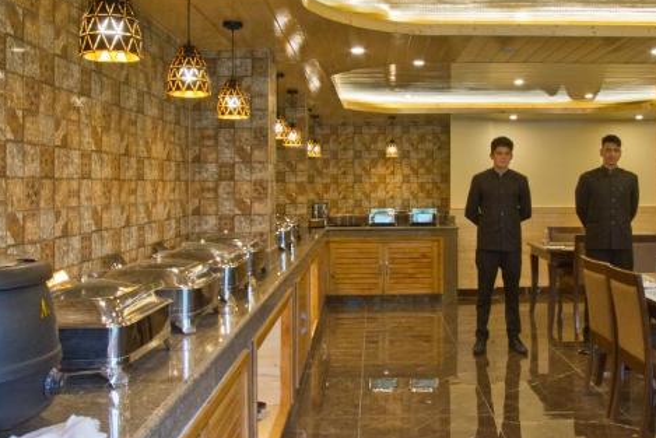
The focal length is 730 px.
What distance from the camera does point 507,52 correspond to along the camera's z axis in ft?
18.3

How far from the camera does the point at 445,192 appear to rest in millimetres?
11515

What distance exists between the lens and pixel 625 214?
5698mm

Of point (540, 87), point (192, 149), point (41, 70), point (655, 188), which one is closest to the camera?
point (41, 70)

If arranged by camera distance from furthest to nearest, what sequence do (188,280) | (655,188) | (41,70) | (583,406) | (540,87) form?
(655,188) > (540,87) > (583,406) > (41,70) > (188,280)

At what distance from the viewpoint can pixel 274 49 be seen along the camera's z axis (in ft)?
18.6

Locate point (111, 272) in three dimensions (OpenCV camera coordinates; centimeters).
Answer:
(-77, 19, 282)

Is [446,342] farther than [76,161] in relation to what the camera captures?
Yes

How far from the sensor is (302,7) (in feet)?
14.0

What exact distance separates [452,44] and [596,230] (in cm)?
196

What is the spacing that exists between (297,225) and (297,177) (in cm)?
427

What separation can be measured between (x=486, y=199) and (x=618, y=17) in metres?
1.86

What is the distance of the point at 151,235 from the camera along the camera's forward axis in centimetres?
469

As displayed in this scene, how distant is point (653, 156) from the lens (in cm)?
1037

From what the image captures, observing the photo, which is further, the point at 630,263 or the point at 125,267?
the point at 630,263

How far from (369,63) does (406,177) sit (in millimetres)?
5380

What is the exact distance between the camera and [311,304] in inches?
238

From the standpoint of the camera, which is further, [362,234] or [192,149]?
[362,234]

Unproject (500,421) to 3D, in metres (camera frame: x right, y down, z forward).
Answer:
(1.02, 1.19, 4.23)

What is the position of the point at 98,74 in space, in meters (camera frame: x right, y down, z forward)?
(-1.12, -0.73, 3.84)

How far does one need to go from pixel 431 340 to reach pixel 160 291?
450cm

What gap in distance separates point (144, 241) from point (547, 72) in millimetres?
4237

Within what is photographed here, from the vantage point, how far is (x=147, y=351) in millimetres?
2096
